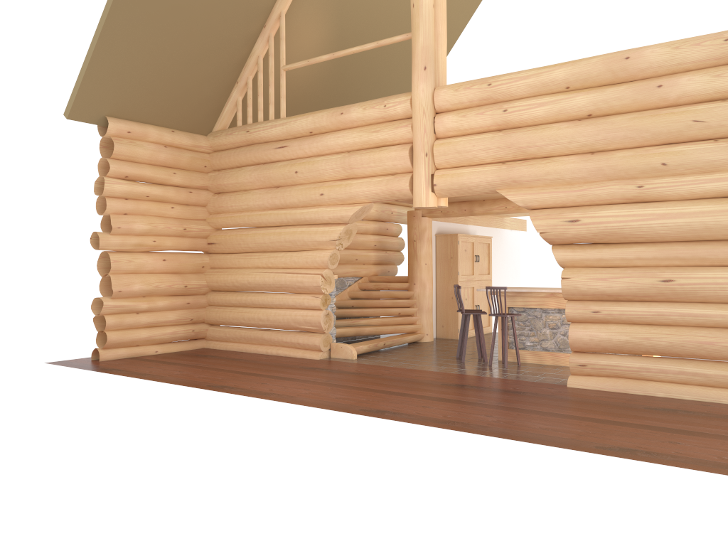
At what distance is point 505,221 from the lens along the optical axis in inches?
705

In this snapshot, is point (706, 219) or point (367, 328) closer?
point (706, 219)

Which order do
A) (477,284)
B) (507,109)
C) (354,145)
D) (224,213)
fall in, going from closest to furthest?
(507,109) → (354,145) → (224,213) → (477,284)

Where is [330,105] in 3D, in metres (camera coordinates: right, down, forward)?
(-0.80, -3.97, 14.95)

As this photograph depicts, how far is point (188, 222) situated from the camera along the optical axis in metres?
12.7

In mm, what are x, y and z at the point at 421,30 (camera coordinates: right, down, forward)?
(901, -3821, 9924)

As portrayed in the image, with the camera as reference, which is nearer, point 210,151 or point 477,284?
point 210,151

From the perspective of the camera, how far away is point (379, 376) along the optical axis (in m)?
9.51

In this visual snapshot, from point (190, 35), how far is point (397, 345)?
23.3ft

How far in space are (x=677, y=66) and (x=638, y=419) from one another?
4442mm

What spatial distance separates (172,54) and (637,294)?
874 centimetres

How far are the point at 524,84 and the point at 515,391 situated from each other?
14.2 feet

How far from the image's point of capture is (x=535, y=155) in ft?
29.6

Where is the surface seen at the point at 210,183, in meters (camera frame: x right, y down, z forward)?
(-3.17, -1.84, 12.98)

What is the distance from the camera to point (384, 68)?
15.3 metres

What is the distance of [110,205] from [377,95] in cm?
742

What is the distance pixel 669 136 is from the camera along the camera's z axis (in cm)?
795

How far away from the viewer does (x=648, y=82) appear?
26.7 ft

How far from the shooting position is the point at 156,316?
12145 mm

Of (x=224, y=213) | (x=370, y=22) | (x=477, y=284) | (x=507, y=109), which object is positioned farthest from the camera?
(x=477, y=284)

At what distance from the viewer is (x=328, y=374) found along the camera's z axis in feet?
31.9

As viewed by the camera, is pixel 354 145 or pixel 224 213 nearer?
pixel 354 145

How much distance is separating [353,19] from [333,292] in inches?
242
